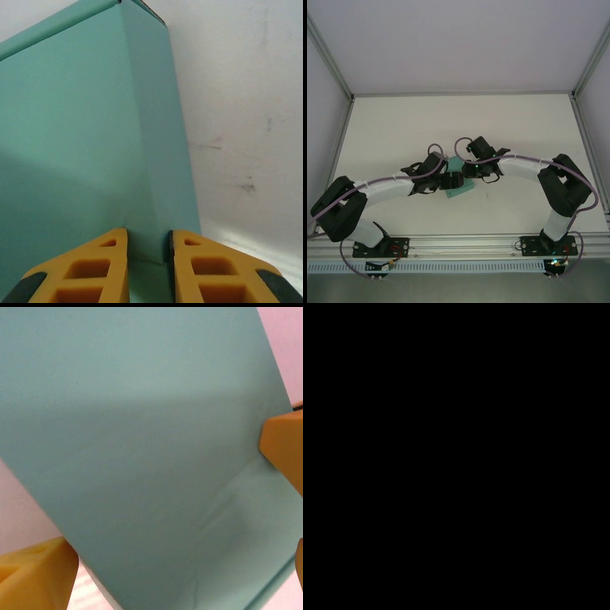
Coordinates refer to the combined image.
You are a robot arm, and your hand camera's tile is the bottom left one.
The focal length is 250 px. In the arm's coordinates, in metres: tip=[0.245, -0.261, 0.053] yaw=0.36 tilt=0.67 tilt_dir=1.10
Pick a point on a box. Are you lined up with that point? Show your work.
Box: at (144, 433)
Where the gripper would land if it went straight down: (189, 548)
Error right in the image ≈ -0.018 m
Error up in the image ≈ 0.043 m
Image right, in the arm's axes = (cos(yaw), sin(yaw)) = (cos(0.36), sin(0.36)) = (0.936, 0.352)
Image up, in the arm's axes = (-sin(yaw), cos(yaw)) = (-0.352, 0.936)
Move = error right × image right + error up × image up = -0.018 × (0.936, 0.352) + 0.043 × (-0.352, 0.936) = (-0.032, 0.034) m
Goal = tip + move = (0.245, -0.261) + (-0.032, 0.034) = (0.213, -0.227) m
Distance to move = √((-0.032)² + 0.034²) = 0.047 m
Lined up (within 0.02 m)? 0.047 ≥ 0.02, so no
